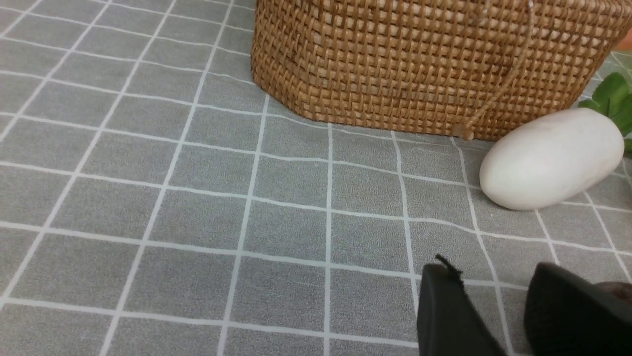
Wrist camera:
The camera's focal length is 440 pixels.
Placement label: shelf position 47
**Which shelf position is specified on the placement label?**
Shelf position 47

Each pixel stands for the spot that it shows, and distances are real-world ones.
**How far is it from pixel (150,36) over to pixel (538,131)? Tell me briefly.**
roughly 0.299 meters

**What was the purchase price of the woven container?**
The price of the woven container cannot be determined from the photo.

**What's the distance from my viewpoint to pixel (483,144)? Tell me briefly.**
I'd say 0.349 meters.

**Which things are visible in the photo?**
The photo shows a woven basket, a white rounded object with green leaves near it, a partly hidden brown object, a grey cloth with a white grid, and dark gripper fingers.

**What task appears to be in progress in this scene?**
The gripper appears to be positioned above the table, possibly to pick up or move an item near the basket.

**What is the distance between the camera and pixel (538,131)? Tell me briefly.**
Somewhere near 0.290 meters.

